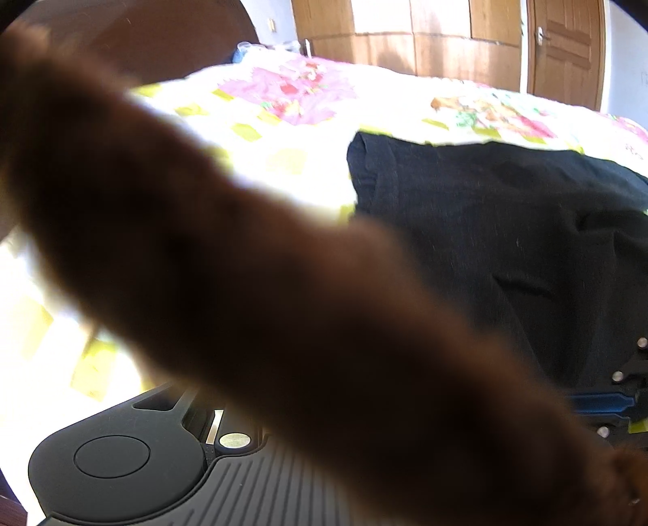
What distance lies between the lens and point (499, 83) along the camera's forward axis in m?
1.67

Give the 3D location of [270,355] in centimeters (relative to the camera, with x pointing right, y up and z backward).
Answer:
(-1.3, -1.8, -6.9)

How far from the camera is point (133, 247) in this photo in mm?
66

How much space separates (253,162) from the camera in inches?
15.16

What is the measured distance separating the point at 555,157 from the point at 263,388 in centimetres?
53.7

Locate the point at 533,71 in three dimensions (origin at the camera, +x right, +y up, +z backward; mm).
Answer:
(1922, 1921, -1805)

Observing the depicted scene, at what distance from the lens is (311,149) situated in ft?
1.32

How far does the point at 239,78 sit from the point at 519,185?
63.9cm

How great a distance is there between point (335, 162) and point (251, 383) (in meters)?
0.38

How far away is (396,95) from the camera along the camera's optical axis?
750 mm

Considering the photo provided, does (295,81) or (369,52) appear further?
(369,52)

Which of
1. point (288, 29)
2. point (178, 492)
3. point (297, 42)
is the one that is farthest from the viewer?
point (288, 29)

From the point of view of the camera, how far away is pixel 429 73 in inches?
70.25

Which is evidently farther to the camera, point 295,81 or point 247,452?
point 295,81

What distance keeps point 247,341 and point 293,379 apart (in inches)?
0.56

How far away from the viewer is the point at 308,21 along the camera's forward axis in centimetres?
166.4

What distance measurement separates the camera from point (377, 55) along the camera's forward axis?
1.78 m
